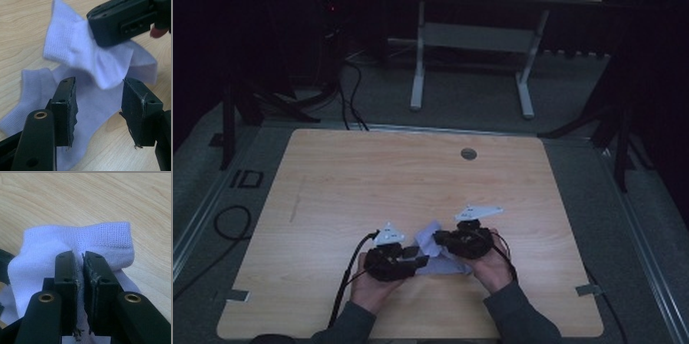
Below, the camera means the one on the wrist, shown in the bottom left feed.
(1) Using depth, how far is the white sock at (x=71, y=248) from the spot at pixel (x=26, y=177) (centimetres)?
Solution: About 23.5 centimetres.
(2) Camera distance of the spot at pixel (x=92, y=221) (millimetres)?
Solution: It's about 223 millimetres away.
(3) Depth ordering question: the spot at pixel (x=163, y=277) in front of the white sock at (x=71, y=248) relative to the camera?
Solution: No
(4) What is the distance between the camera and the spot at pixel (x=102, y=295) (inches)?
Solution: Its depth is about 3.0 inches.
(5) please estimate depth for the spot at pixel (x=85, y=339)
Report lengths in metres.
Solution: About 0.091 metres.
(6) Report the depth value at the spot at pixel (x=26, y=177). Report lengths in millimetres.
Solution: 287 millimetres or so.
